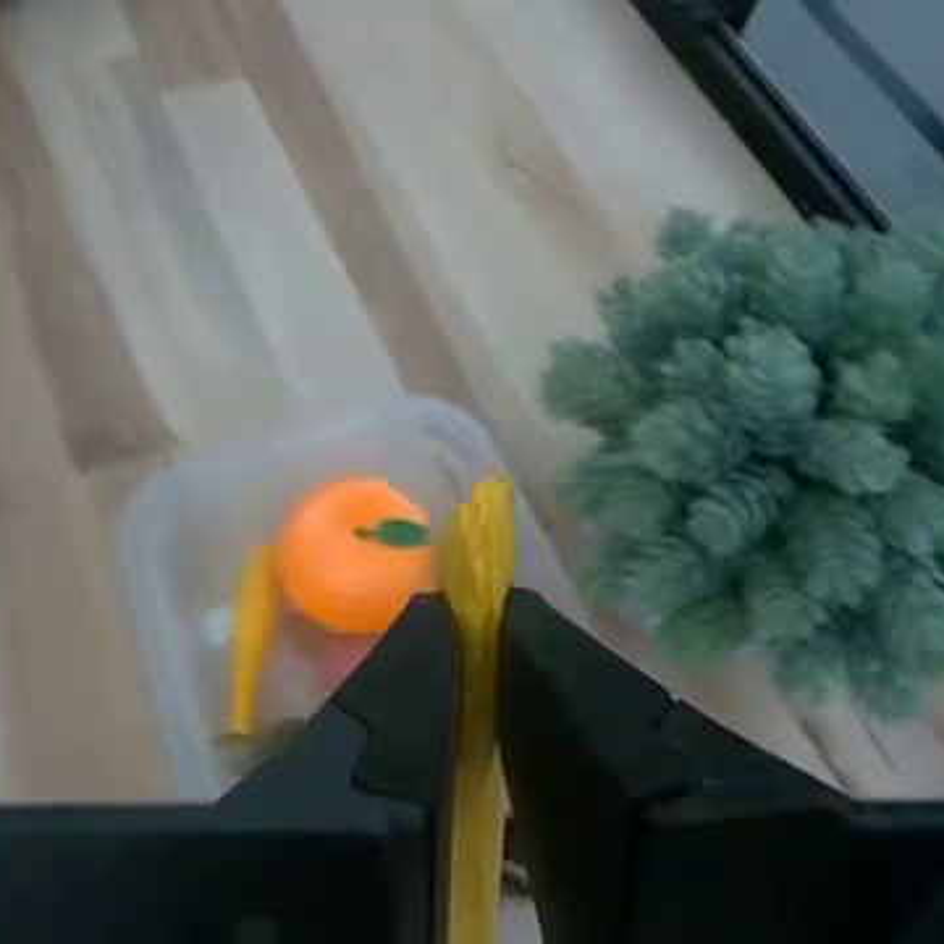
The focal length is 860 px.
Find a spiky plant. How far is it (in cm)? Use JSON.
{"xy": [822, 460], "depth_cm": 20.7}
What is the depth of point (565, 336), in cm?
37.1
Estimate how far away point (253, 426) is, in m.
0.335
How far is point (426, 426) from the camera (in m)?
0.292
